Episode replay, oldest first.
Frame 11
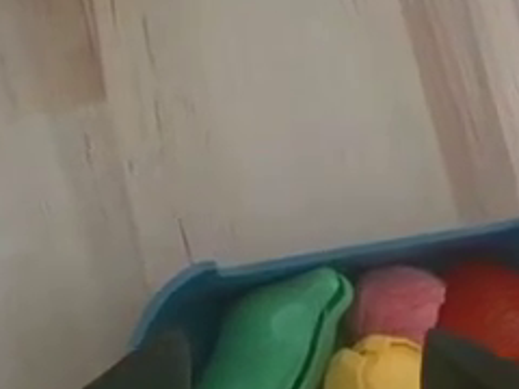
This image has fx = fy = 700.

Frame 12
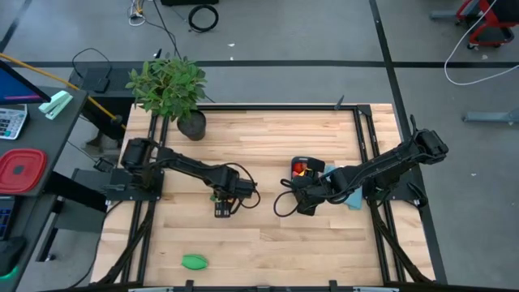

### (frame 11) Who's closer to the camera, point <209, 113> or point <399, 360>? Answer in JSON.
{"estimate": "point <399, 360>"}

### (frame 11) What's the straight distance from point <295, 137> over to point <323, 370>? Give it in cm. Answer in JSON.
{"estimate_cm": 8.0}

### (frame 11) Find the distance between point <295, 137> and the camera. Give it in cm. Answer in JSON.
{"estimate_cm": 23.2}

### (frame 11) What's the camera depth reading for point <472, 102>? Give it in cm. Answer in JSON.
{"estimate_cm": 25.7}

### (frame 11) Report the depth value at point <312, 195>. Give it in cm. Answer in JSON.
{"estimate_cm": 23.0}

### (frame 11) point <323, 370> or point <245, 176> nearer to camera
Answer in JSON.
{"estimate": "point <323, 370>"}

